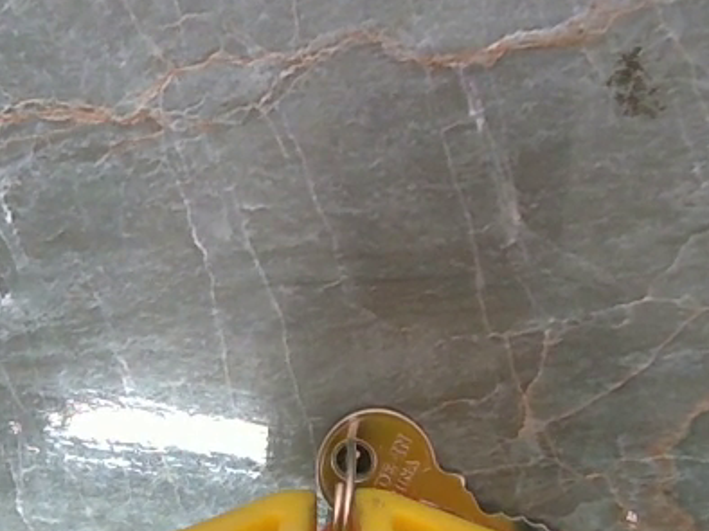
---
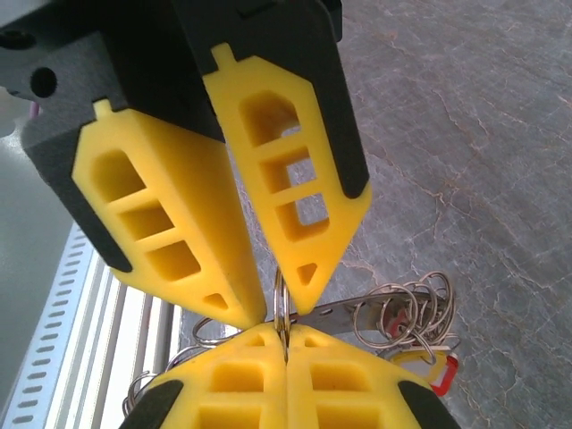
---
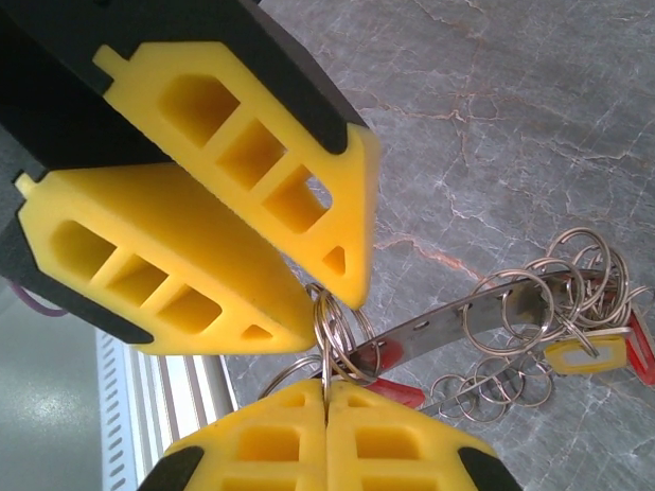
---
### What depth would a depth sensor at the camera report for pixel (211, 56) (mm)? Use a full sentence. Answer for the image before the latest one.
The photo places pixel (211, 56) at a depth of 67 millimeters.

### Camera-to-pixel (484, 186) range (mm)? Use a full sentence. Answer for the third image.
Relative to the camera, pixel (484, 186) sits at a depth of 252 millimeters.

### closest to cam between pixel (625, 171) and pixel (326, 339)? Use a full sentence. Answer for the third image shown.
Of pixel (625, 171) and pixel (326, 339), the camera is closer to pixel (326, 339).

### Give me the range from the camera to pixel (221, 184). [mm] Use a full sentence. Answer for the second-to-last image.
The depth of pixel (221, 184) is 107 millimeters.

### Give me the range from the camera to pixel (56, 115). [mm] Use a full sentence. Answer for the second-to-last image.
The photo places pixel (56, 115) at a depth of 73 millimeters.

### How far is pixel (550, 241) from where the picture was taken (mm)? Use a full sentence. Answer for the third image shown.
The estimated depth of pixel (550, 241) from the camera is 220 millimeters.

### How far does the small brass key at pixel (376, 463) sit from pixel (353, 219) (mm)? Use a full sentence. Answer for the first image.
From pixel (353, 219) to the small brass key at pixel (376, 463) it is 37 millimeters.

